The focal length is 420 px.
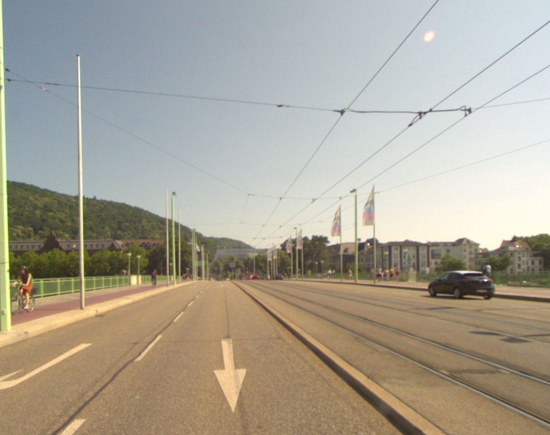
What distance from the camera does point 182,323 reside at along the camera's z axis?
1303 centimetres

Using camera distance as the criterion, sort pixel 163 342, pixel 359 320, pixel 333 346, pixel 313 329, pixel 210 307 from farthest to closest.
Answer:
pixel 210 307, pixel 359 320, pixel 313 329, pixel 163 342, pixel 333 346

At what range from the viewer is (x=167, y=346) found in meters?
9.03

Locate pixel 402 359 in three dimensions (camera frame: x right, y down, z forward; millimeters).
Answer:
(2098, 2413, 7230)

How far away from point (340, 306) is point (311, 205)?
8362 mm

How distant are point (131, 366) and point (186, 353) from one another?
4.41 feet

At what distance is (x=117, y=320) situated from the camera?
14157mm

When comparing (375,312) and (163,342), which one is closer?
(163,342)

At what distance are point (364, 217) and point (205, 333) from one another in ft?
117

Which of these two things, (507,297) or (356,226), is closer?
(507,297)

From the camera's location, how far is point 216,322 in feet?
42.9

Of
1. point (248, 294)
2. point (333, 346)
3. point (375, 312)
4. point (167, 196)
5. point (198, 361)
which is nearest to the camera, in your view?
point (198, 361)

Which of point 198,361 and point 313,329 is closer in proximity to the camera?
point 198,361

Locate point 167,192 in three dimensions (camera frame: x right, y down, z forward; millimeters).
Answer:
(-11107, -2501, 42432)

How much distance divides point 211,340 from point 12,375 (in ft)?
14.7

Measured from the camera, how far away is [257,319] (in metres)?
13.8

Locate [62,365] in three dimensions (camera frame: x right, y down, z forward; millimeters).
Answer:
(-3961, 2734, 7121)

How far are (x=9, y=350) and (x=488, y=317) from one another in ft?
43.1

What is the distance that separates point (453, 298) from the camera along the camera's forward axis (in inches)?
942

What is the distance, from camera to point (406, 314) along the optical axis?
14067mm

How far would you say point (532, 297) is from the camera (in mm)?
21794

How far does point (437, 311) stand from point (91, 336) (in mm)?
11365

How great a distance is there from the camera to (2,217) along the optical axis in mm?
9638
